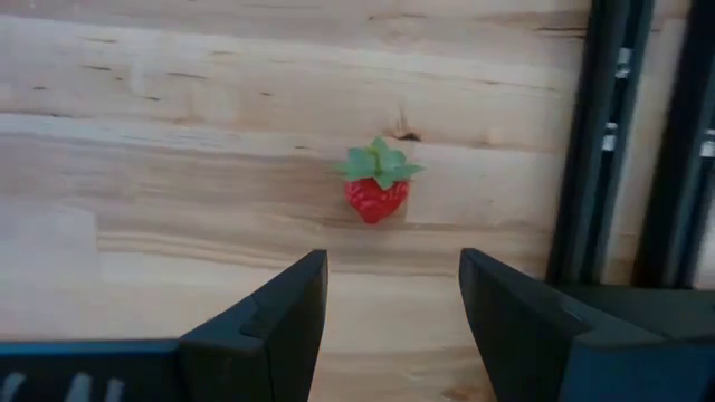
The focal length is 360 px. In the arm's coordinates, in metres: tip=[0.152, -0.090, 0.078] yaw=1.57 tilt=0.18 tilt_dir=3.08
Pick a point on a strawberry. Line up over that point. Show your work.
Strawberry: at (379, 191)
Where the gripper would land: (382, 212)
Offset right in the picture ≈ -0.002 m
Offset up in the picture ≈ 0.012 m
Picture right, in the arm's axes = (cos(yaw), sin(yaw)) = (cos(1.57), sin(1.57)) = (0.001, 1.000)
Picture up, in the arm's axes = (-sin(yaw), cos(yaw)) = (-1.000, 0.001)
Move = offset right × picture right + offset up × picture up = -0.002 × (0.001, 1.000) + 0.012 × (-1.000, 0.001) = (-0.012, -0.002) m
Target = tip + move = (0.152, -0.090) + (-0.012, -0.002) = (0.140, -0.092) m
Distance to move = √((-0.012)² + (-0.002)²) = 0.012 m
Lined up before the move (within 0.02 m)? 0.012 < 0.02, so yes
